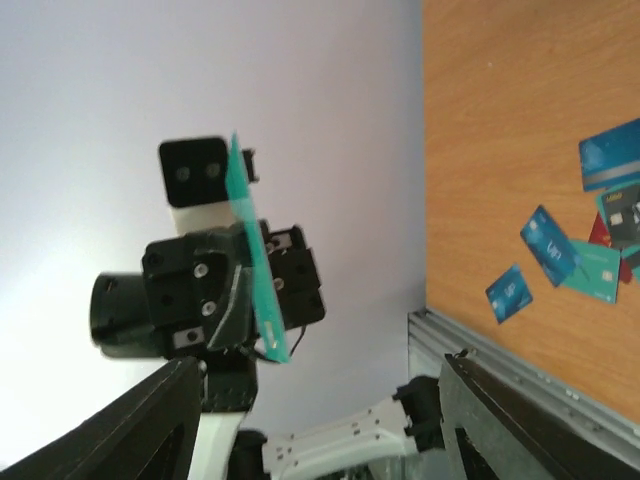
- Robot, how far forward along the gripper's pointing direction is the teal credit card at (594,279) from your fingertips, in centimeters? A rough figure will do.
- 27 cm
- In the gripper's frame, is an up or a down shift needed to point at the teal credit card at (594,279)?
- Down
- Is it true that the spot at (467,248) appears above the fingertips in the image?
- Yes
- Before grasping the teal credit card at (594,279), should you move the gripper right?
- Yes
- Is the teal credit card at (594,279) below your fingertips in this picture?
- No
